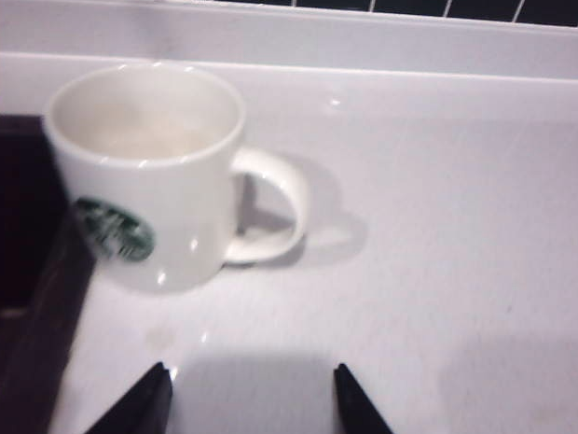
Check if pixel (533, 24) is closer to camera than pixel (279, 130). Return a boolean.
false

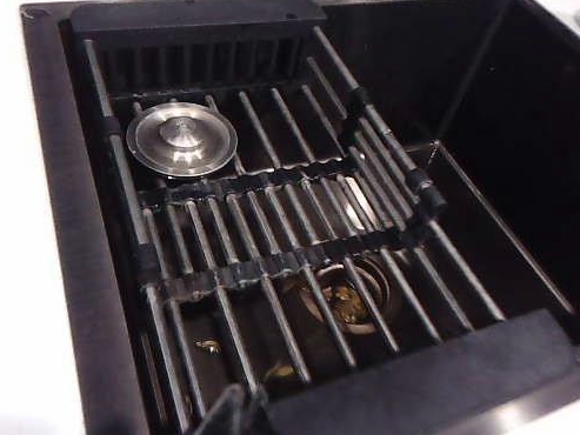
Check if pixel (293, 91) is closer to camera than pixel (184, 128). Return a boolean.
false

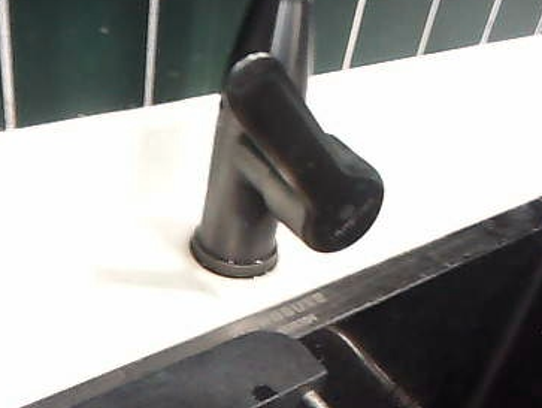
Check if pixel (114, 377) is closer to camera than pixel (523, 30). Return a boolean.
true

